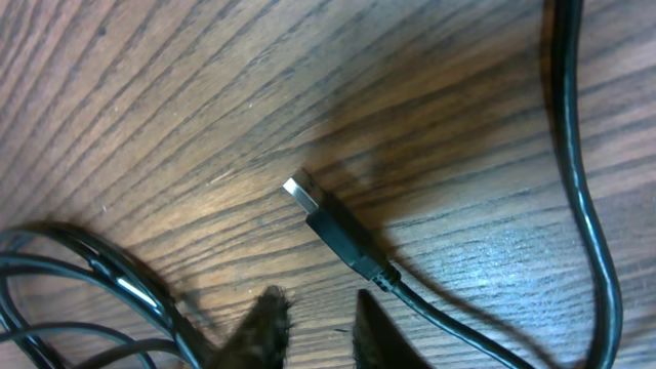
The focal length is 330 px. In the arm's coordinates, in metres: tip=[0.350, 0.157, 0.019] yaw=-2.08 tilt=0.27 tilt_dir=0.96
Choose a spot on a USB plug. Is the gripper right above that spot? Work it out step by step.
USB plug: at (338, 231)
Where the gripper would land: (338, 268)
Gap right in the picture ~ -0.001 m
Gap up in the picture ~ 0.013 m
Picture right, in the arm's axes = (cos(yaw), sin(yaw)) = (cos(-2.08), sin(-2.08)) = (-0.487, -0.873)
Picture up, in the arm's axes = (-sin(yaw), cos(yaw)) = (0.873, -0.487)
Move = gap right * picture right + gap up * picture up = -0.001 * (-0.487, -0.873) + 0.013 * (0.873, -0.487) = (0.012, -0.005) m
Target = tip + move = (0.350, 0.157) + (0.012, -0.005) = (0.362, 0.152) m
Distance to move = sqrt(0.012**2 + (-0.005)**2) = 0.013 m
Lined up (within 0.02 m)? 0.013 < 0.02, so yes
